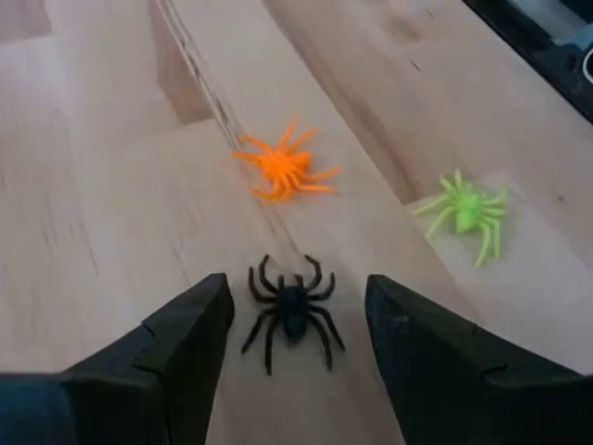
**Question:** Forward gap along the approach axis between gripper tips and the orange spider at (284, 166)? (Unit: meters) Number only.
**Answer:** 0.033

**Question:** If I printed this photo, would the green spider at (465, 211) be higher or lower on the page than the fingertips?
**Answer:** higher

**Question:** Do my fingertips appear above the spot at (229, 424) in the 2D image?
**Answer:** yes

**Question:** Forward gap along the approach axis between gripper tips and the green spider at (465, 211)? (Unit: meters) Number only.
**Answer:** 0.029

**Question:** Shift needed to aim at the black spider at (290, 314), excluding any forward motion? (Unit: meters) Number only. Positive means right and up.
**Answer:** [-0.003, -0.005]

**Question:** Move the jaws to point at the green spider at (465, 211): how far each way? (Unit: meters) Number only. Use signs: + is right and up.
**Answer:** [0.056, 0.015]

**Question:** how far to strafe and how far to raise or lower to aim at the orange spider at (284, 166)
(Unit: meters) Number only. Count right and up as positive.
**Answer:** [-0.004, 0.029]

